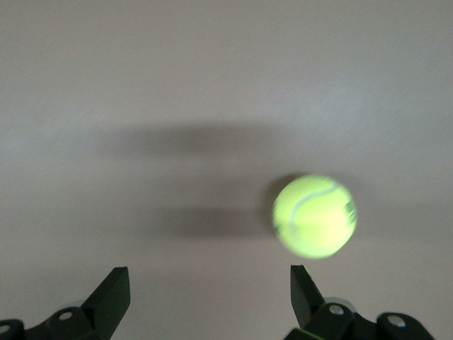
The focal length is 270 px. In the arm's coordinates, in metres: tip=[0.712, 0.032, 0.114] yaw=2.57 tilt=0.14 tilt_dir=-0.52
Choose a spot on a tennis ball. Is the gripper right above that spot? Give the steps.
Tennis ball: at (313, 214)
Going straight down, the gripper lands at: (232, 214)
Gap right in the image ≈ 0.072 m
Gap up in the image ≈ 0.018 m
Image right, in the arm's axes = (cos(yaw), sin(yaw)) = (cos(2.57), sin(2.57)) = (-0.841, 0.541)
Image up, in the arm's axes = (-sin(yaw), cos(yaw)) = (-0.541, -0.841)
Move = gap right * image right + gap up * image up = 0.072 * (-0.841, 0.541) + 0.018 * (-0.541, -0.841) = (-0.070, 0.024) m
New position = tip + move = (0.712, 0.032) + (-0.070, 0.024) = (0.642, 0.056) m
Length of the move = sqrt((-0.070)^2 + 0.024^2) = 0.074 m
Lined up (within 0.02 m)? 0.074 >= 0.02, so no
